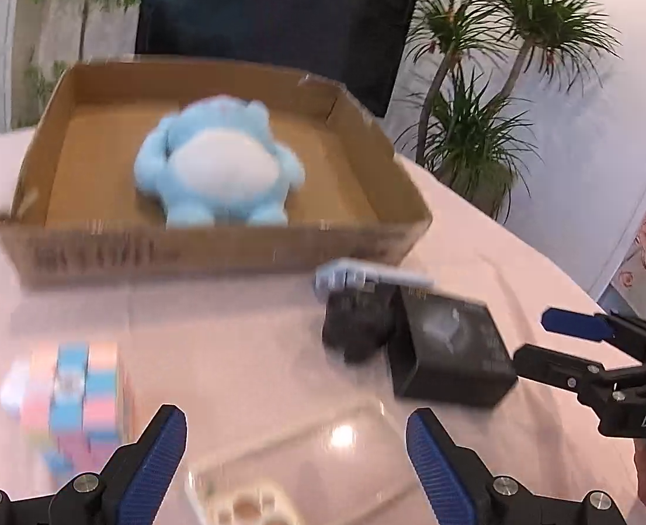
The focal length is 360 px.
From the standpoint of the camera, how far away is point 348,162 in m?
0.55

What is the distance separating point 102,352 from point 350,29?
4.896ft

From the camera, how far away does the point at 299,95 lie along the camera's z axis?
22.04 inches

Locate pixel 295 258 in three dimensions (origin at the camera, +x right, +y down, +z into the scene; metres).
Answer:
(-0.026, -0.004, 0.345)

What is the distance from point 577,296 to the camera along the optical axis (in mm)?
572

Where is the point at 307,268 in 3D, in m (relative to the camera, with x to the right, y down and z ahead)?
(-0.016, 0.006, 0.366)

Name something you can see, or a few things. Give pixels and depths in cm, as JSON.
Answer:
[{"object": "matt black box", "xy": [452, 353], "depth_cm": 26.2}, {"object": "fuzzy blue plush toy", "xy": [221, 166], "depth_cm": 31.2}]

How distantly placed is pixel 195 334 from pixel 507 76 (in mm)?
1866

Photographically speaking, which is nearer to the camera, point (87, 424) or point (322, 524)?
point (87, 424)

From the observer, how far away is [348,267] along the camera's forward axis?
0.32 m

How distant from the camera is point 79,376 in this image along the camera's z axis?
0.498ft

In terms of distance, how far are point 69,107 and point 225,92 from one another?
0.24 m

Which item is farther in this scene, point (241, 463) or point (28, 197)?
point (28, 197)

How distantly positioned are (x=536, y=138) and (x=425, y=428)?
1891mm

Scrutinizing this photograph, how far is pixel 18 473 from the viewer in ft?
0.42

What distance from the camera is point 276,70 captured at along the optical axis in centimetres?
51.4

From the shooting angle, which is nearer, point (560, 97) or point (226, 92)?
point (226, 92)

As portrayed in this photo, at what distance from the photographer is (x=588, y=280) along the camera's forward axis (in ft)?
4.91
